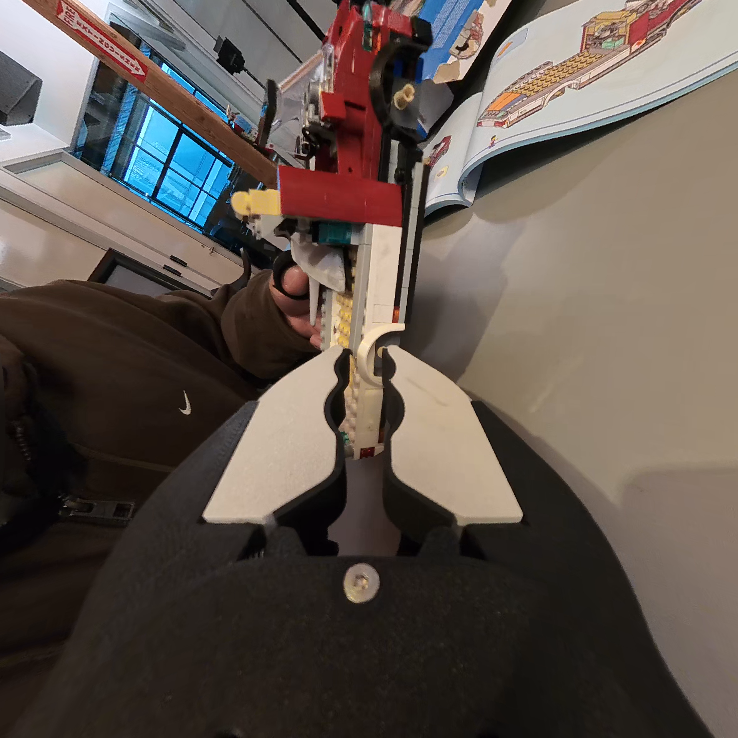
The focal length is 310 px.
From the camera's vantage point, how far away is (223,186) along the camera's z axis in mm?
4478

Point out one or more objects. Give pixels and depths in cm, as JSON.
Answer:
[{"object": "table", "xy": [599, 319], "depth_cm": 14.8}]

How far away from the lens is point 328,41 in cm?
11.7

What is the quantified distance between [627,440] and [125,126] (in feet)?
18.228

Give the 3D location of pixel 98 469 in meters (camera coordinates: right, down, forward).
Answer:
(-0.204, 0.076, 0.233)

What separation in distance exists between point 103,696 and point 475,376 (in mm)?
183

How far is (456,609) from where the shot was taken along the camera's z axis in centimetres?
4.7

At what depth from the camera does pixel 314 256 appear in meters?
0.159

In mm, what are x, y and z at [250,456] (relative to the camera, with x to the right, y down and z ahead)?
(-29, 22, 77)

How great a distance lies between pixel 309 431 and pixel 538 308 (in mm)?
153

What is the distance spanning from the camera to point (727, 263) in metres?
0.120

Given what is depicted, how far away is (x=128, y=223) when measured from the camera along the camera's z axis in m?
3.081

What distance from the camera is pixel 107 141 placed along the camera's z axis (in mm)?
3619

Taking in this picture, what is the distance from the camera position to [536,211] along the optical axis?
8.00 inches

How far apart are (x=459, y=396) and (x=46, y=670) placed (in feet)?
0.861

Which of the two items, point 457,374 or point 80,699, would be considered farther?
point 457,374

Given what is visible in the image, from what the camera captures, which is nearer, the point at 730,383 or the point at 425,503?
the point at 425,503

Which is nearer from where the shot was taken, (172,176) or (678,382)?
(678,382)
